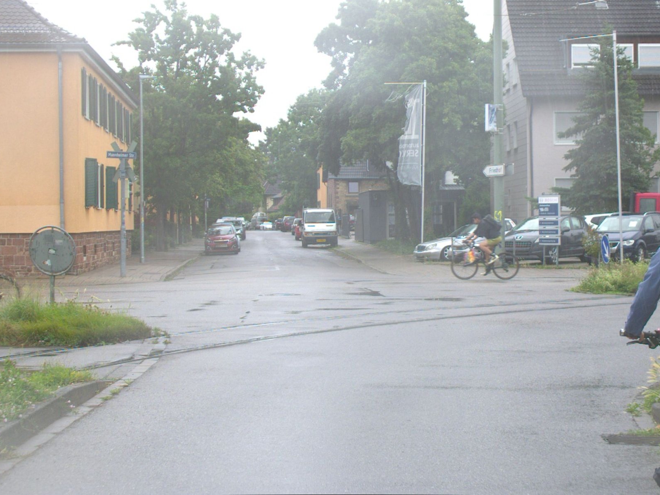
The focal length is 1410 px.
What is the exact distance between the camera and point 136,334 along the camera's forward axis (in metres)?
18.2

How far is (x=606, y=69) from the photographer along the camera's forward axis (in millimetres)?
62125

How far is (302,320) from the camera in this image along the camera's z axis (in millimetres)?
21478

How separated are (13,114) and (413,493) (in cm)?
3494

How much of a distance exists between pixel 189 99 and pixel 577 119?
57.9 feet

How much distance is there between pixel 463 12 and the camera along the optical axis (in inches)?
2373

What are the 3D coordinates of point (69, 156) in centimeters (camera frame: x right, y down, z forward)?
(-759, -263, 4131)

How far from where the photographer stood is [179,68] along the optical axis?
68086mm

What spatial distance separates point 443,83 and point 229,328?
38.6 m

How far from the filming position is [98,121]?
1701 inches

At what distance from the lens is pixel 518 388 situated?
528 inches

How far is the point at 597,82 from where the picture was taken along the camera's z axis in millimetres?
57566

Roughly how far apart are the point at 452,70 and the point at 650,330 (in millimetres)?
52573

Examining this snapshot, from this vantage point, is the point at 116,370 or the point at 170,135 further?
the point at 170,135

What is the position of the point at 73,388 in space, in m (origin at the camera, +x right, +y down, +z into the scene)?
(-2.18, 1.19, 12.04)

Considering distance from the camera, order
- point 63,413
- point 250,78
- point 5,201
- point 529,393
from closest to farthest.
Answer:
1. point 63,413
2. point 529,393
3. point 5,201
4. point 250,78

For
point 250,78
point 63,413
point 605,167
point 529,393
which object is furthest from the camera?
point 250,78

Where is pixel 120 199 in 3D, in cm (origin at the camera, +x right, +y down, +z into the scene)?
(-732, -166, 4930)

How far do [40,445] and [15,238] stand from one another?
107 ft

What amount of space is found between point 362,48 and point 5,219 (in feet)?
88.0

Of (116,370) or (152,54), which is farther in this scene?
(152,54)

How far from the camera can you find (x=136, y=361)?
15.5 meters

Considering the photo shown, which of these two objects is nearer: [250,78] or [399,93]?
[399,93]
